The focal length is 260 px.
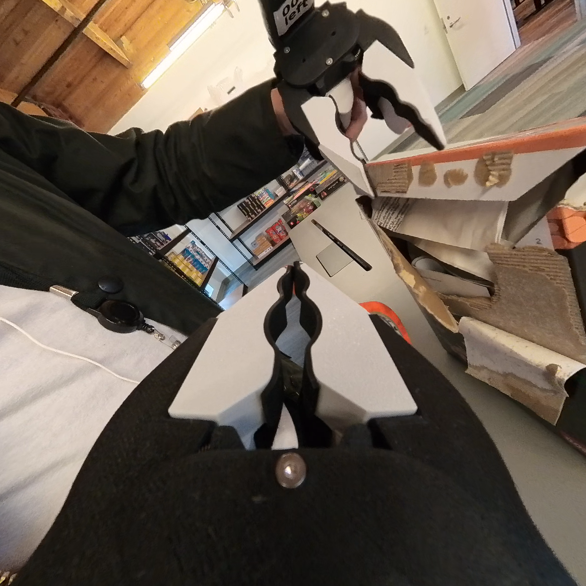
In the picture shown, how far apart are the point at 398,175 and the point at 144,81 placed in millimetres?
3633

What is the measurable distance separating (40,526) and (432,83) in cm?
579.5

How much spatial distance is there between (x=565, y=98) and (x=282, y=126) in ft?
10.51

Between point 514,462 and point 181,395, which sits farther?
point 514,462

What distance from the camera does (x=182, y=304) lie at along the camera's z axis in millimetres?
308

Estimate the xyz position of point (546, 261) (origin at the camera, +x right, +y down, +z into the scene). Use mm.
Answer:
(122, -15, 125)

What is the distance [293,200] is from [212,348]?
2.16 m

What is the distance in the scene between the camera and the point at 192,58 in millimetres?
3622

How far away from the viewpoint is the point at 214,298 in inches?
159.95

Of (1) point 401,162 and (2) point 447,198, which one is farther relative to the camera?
(1) point 401,162

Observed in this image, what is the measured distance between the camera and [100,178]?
34.0 centimetres

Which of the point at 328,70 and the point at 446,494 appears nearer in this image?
the point at 446,494

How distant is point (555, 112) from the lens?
2063mm

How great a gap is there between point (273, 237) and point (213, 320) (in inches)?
173.54

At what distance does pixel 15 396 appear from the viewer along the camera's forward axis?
0.17 m

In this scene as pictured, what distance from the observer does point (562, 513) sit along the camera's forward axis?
8.36 inches

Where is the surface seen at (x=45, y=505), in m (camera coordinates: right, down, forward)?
(-0.145, 0.125, 0.155)

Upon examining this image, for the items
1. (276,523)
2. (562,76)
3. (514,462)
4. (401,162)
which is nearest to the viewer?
(276,523)

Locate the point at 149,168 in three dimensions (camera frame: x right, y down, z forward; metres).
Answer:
(-0.202, -0.174, 0.363)

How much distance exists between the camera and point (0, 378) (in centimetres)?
16.7

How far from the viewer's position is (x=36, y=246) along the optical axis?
0.22 meters

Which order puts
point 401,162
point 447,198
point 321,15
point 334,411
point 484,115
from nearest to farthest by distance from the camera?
1. point 334,411
2. point 447,198
3. point 401,162
4. point 321,15
5. point 484,115

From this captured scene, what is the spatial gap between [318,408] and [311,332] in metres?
0.04
